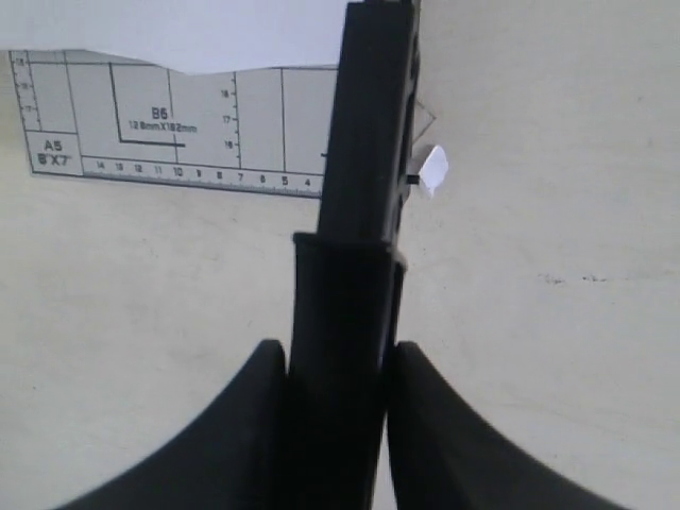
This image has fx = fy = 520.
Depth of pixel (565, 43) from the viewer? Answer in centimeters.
20.7
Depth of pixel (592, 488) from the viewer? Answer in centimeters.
26.3
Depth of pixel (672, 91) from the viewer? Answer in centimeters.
20.1
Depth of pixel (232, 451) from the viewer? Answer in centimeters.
7.3
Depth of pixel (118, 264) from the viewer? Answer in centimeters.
31.1
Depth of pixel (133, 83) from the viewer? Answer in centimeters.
22.6
